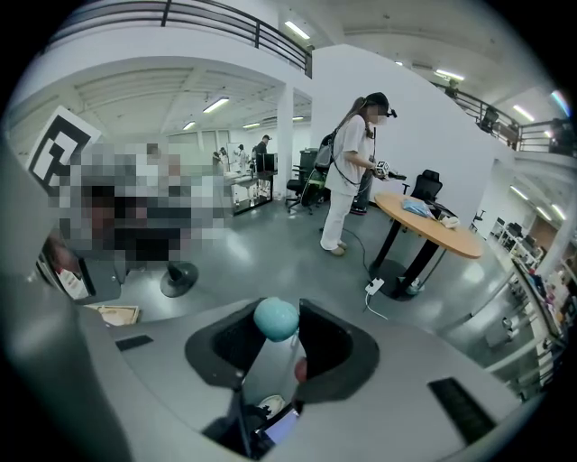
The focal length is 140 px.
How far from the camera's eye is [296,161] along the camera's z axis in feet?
13.990

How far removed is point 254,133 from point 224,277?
18.050ft

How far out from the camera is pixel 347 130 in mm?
843

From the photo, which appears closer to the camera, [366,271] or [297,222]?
[366,271]

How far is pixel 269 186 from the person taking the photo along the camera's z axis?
2669 mm

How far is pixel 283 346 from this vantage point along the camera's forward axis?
755 mm

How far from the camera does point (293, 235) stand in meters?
1.826

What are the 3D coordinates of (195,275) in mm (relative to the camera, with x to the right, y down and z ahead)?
(-917, 437, 1150)

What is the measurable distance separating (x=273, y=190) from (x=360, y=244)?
2.050m

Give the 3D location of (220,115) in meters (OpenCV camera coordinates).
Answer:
(-2.288, -3.894, 3.464)

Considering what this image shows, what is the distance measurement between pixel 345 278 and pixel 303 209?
1.522 metres

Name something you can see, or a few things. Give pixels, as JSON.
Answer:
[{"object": "ball", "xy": [276, 318]}]

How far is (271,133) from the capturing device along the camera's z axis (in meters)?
4.264

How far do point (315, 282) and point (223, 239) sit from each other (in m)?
1.284

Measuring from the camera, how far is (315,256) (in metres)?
1.491

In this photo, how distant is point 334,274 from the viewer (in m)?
1.284

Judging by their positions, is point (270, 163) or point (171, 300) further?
point (270, 163)

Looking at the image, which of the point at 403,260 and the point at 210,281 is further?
the point at 403,260
